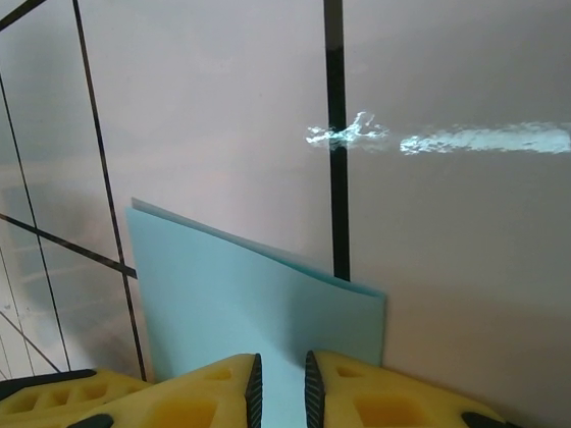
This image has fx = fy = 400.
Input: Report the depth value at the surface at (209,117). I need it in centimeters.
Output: 10 centimeters.
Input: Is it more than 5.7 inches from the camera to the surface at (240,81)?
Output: No.
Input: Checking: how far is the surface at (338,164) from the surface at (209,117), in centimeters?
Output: 4 centimeters.
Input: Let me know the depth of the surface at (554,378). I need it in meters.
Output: 0.06 meters.
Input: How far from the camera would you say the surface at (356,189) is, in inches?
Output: 3 inches.
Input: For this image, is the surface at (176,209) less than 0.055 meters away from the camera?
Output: No.
